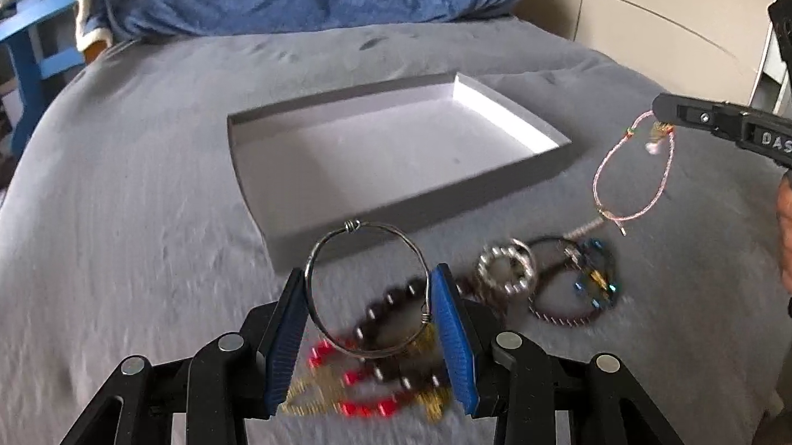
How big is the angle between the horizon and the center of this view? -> 44°.
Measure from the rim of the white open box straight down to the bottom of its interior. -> 3.5 centimeters.
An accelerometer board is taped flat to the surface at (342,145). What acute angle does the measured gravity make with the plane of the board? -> 88°.
